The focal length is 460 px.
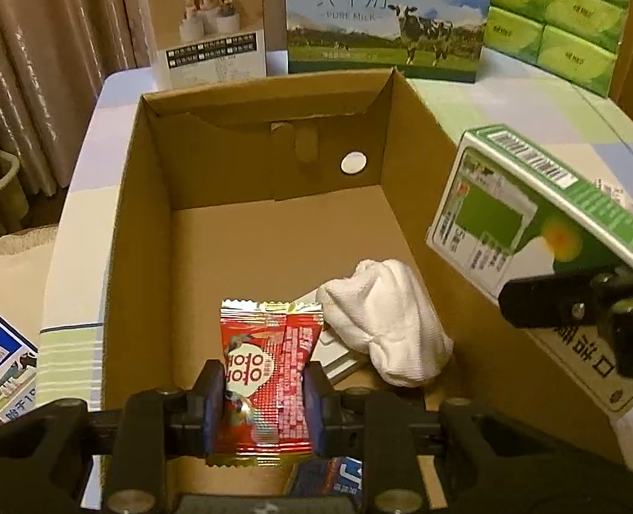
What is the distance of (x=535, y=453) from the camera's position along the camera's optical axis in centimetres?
7.7

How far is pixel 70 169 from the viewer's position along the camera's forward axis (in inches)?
59.83

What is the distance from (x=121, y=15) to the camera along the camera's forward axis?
1199mm

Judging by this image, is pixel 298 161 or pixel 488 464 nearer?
pixel 488 464

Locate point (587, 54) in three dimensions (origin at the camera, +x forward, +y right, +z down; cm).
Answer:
(58.8, 44.4, -32.0)

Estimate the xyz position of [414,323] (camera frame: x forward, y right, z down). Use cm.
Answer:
(28.2, 6.2, 4.1)

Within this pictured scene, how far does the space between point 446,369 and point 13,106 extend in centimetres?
154.8

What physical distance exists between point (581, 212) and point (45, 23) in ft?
5.18

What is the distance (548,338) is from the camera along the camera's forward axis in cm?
15.4

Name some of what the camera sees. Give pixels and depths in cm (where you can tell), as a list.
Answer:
- white sock (386,325): 27.9 cm
- milk box (383,30): 55.3 cm
- open cardboard box (132,214)
- red snack packet (269,367): 15.3 cm
- white carton (205,24): 46.2 cm
- green box (536,214): 14.8 cm

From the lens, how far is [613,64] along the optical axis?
568 millimetres

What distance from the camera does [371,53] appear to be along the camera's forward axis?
0.58 metres

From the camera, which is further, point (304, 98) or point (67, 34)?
point (67, 34)

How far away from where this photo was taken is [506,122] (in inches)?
21.55

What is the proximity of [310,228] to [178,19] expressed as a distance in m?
0.28

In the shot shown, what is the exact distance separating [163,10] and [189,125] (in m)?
0.19

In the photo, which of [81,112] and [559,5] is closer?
[559,5]

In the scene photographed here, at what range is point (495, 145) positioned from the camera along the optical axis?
15.7cm
